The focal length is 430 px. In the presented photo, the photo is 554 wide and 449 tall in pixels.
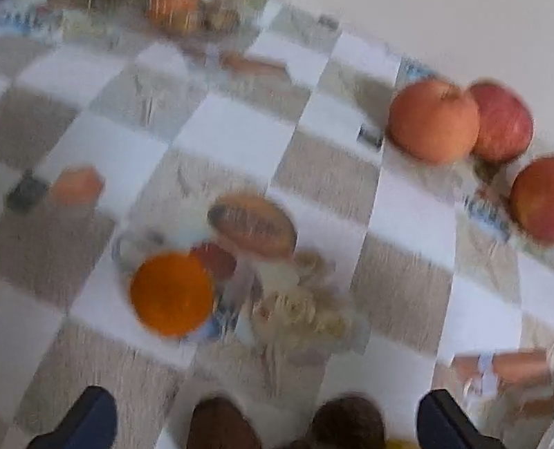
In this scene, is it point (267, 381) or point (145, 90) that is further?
point (145, 90)

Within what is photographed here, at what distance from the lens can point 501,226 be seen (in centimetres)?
31.6

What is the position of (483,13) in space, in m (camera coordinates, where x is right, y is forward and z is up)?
(0.205, 0.350, 0.216)

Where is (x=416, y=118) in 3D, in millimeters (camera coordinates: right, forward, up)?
(102, 294, 79)

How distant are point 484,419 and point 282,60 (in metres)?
0.317

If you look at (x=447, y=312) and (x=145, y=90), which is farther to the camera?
(x=145, y=90)

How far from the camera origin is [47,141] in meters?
0.235

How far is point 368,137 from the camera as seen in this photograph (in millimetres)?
321

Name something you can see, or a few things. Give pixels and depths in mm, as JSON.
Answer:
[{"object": "lone orange", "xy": [172, 295], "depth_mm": 178}]

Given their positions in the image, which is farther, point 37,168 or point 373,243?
point 373,243

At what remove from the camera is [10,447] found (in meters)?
0.144

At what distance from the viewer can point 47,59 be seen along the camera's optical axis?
0.899ft

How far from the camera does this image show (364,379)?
0.707 ft

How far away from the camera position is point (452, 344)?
9.47 inches

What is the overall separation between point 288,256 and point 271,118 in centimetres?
11.0

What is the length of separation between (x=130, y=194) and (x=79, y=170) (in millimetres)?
36

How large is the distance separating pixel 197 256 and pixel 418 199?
164mm

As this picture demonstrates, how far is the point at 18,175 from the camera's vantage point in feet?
0.715
